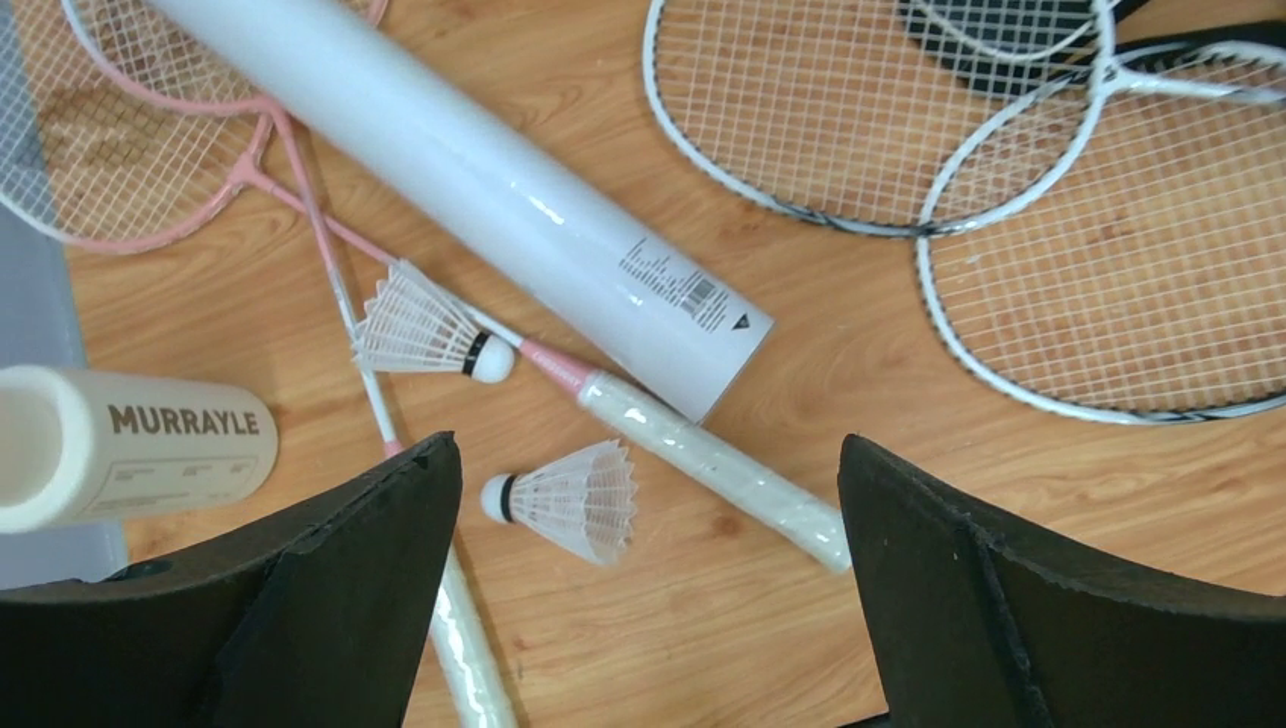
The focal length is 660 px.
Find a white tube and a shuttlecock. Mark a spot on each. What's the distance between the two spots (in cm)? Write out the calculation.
White tube: pixel (677, 326), depth ≈ 30.3 cm
Shuttlecock: pixel (569, 499), depth ≈ 31.1 cm
Gap across the image ≈ 9.6 cm
Depth gap = 31.1 − 30.3 = 0.8 cm
Total distance = √(gap across the image² + depth gap²) = √(9.6² + 0.8²) = 9.6 cm
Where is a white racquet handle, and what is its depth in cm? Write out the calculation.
Position in the image: (457, 633)
Edges: (437, 653), (485, 636)
Size in pixels = √((485 − 437)² + (653 − 636)²) = 51 px
Actual size ≈ 2.6 cm
Depth = focal length × actual size / size in pixels = 660 × 2.6 / 51 = 33.6 cm
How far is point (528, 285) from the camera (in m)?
0.328
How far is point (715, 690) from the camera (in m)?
0.348
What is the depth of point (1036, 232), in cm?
35.4
